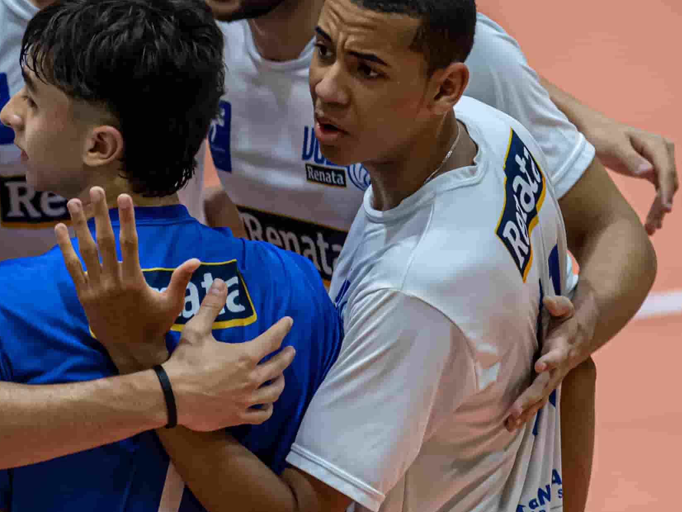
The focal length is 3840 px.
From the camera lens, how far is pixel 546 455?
6.50m

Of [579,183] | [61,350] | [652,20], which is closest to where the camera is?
[61,350]

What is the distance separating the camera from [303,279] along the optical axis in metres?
5.91

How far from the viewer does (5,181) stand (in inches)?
311

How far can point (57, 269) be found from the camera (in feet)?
18.5

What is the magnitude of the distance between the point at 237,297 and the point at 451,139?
2.44 feet

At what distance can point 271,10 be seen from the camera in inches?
287

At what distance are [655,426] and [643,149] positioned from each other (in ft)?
13.7

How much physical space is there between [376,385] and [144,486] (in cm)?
38

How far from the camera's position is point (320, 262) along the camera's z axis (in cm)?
770

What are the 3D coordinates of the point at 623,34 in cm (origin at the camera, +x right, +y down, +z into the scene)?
(119, -94, 1632)

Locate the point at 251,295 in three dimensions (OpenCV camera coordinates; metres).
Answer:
(-0.13, 0.06, 5.73)

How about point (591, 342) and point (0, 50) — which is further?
point (0, 50)

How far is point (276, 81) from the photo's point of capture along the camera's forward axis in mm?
7489

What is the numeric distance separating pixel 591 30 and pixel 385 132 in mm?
10317

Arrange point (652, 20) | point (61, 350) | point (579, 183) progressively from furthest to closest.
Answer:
point (652, 20) > point (579, 183) > point (61, 350)

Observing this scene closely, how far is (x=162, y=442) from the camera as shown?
5.56m

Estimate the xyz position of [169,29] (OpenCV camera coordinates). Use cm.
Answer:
(-25, -33, 563)

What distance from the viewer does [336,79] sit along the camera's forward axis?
6.12 m

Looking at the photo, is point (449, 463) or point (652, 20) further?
point (652, 20)

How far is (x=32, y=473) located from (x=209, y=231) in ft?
1.49

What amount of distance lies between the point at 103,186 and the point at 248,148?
2006mm
